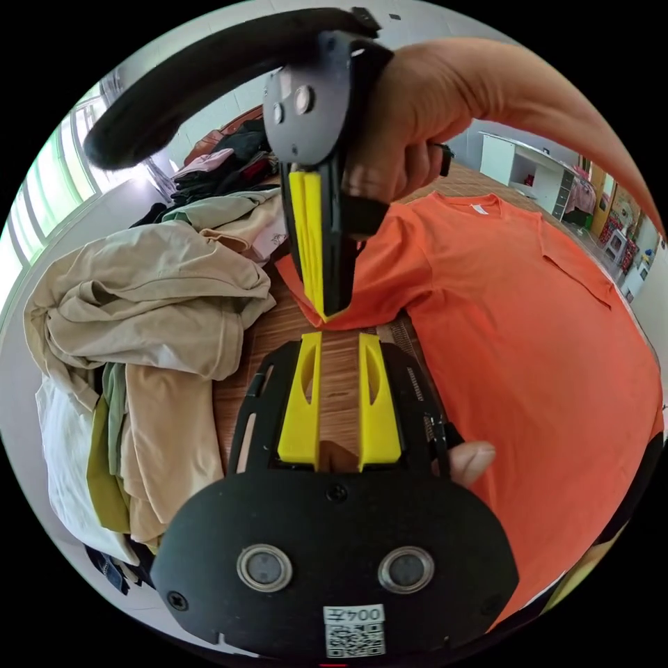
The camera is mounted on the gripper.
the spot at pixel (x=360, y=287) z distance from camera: 11.0 inches.
